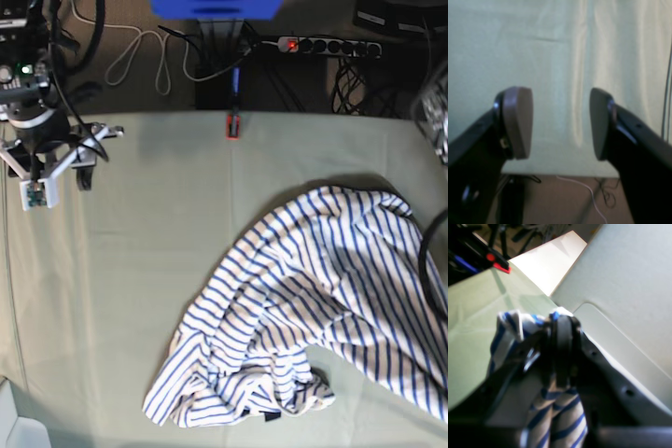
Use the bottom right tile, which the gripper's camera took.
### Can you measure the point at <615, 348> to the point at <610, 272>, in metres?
0.267 metres

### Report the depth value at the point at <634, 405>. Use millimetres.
57 millimetres

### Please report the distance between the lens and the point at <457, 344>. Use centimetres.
35.6 centimetres

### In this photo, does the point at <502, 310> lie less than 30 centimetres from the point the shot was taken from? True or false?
False

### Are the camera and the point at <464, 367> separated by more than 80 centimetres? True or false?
False

